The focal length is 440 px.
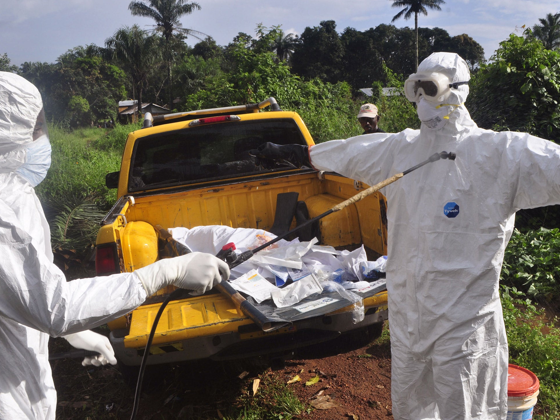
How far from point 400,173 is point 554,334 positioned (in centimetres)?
233

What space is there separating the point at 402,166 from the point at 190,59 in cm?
4155

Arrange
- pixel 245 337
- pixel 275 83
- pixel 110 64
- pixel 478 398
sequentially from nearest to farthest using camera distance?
pixel 478 398, pixel 245 337, pixel 275 83, pixel 110 64

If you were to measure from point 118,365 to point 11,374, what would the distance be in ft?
4.09

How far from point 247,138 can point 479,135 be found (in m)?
2.43

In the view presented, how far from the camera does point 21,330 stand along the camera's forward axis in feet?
4.83

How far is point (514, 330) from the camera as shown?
346cm

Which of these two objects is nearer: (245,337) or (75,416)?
(245,337)

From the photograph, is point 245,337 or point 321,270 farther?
point 321,270

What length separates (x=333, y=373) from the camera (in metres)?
3.42

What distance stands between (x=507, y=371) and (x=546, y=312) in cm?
239

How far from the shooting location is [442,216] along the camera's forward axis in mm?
2107

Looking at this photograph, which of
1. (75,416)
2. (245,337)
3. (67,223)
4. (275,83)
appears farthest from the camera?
(275,83)

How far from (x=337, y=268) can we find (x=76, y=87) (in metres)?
45.1

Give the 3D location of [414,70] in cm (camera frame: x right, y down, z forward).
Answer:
(1566, -1625, 5101)

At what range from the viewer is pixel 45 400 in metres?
1.56

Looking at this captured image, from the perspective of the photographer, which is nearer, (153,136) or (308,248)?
(308,248)

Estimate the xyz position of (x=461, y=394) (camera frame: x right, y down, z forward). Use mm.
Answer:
(863, 878, 2069)

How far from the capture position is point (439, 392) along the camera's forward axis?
7.06ft

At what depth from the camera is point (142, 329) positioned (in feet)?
8.29

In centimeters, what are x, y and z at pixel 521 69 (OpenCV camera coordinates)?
(343, -200, 621)

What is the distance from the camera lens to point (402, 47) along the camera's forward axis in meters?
56.4

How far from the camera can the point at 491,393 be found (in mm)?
2126
